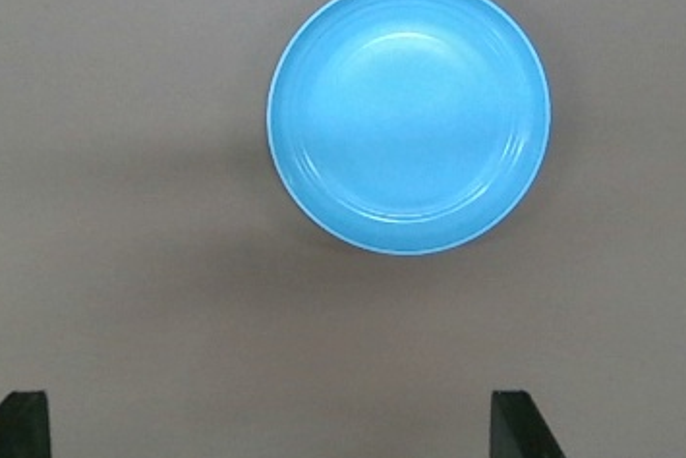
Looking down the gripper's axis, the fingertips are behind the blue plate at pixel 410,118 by 38 cm.
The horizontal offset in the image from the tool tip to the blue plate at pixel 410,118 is 8 cm to the right.
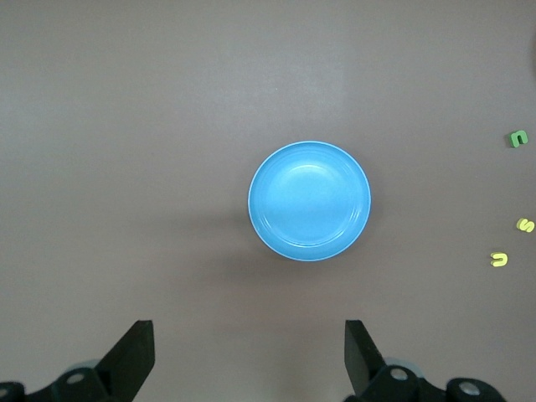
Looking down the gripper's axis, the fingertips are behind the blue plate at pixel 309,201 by 38 cm.
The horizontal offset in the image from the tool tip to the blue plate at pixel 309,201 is 7 cm to the right.
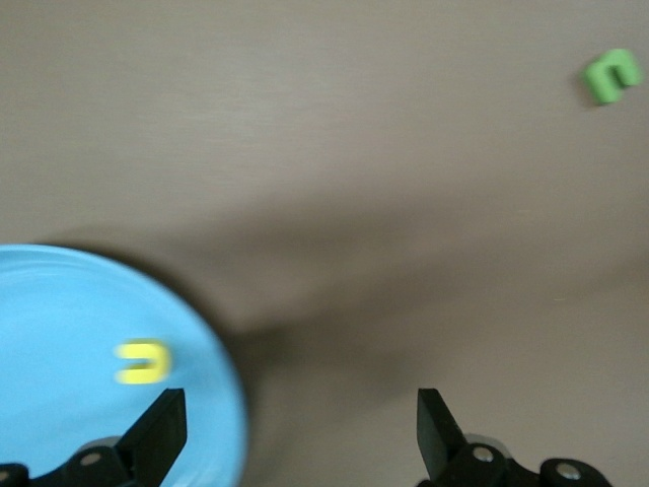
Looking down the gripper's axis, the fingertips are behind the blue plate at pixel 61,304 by 4 cm.
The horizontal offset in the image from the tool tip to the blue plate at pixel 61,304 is 13 cm to the left.
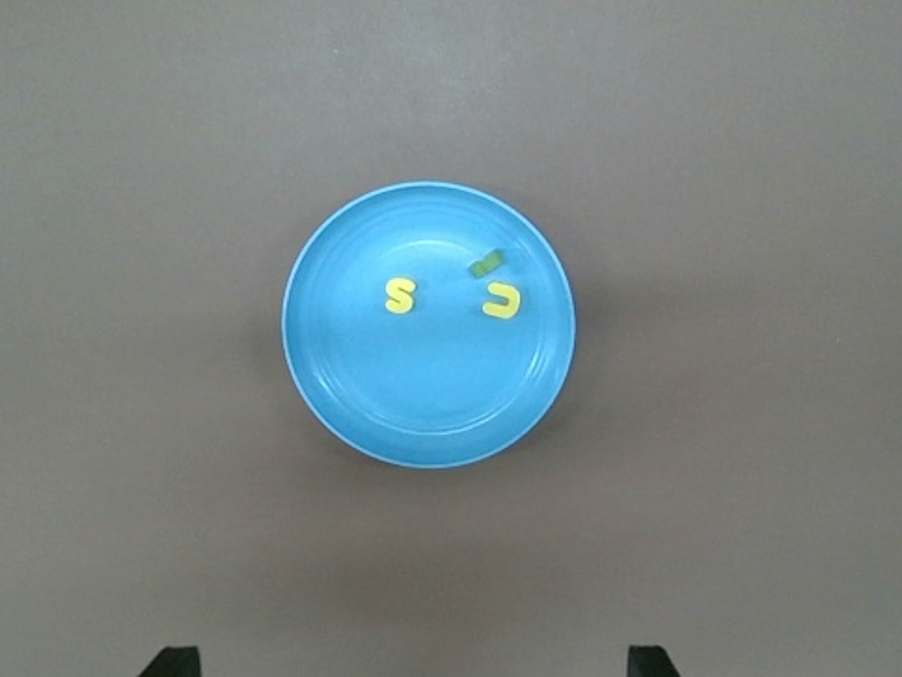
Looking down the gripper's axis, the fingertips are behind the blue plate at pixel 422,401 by 36 cm.
